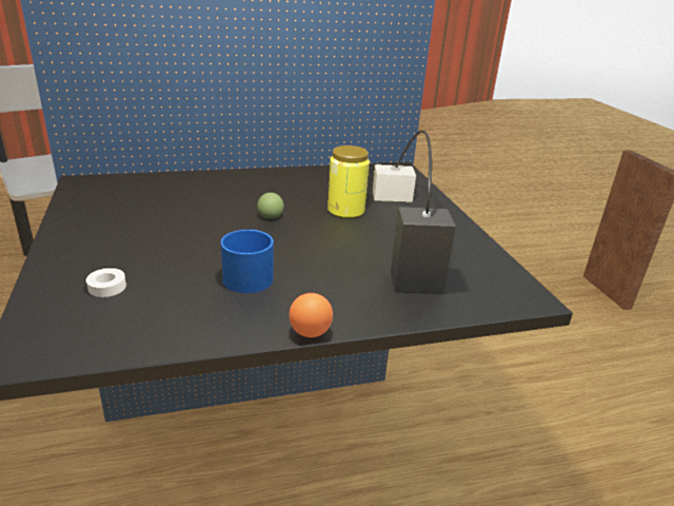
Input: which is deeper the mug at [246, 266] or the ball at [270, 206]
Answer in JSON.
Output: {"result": "ball"}
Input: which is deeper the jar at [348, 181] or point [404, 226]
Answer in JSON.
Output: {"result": "jar at [348, 181]"}
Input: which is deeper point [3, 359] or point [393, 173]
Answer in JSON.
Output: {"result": "point [393, 173]"}
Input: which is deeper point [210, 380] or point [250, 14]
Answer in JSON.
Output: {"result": "point [210, 380]"}
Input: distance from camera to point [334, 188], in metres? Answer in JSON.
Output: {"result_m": 1.205}
